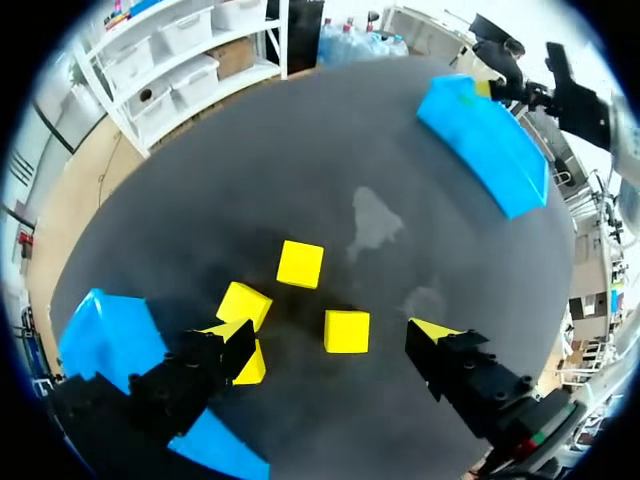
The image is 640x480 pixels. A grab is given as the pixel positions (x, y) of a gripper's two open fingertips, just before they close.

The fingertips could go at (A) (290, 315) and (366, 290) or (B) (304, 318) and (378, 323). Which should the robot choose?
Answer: B

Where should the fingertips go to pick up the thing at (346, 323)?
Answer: [[311, 328], [372, 329]]

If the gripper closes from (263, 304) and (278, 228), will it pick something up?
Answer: No

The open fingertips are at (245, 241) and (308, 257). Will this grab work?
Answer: No

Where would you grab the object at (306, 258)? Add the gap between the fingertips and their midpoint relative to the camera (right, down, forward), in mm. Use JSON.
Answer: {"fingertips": [[270, 262], [331, 274]], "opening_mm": 52, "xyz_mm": [-24, 20, 173]}

